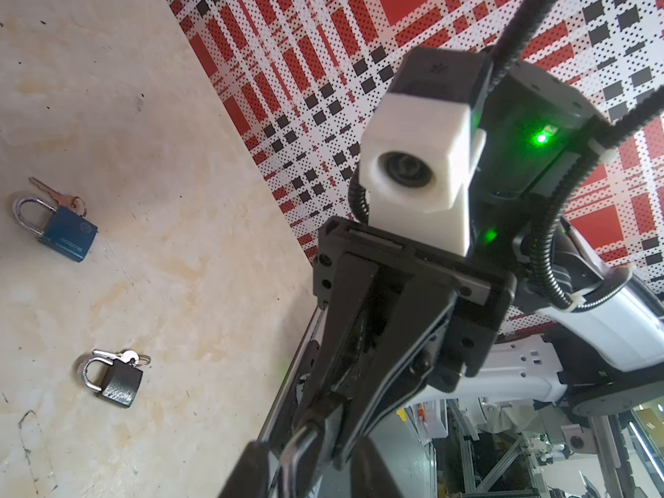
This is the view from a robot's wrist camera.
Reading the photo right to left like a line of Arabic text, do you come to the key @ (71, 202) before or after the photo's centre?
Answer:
after
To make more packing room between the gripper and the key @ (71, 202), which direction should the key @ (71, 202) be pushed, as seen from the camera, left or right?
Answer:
left
